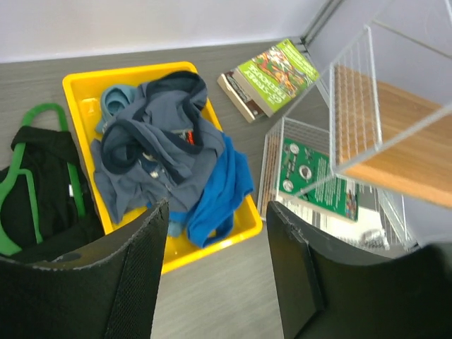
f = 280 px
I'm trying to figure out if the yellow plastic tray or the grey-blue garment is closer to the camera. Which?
The grey-blue garment

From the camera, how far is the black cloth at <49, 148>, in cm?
Approx. 46.3 cm

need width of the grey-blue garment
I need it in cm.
Approx. 20.1 cm

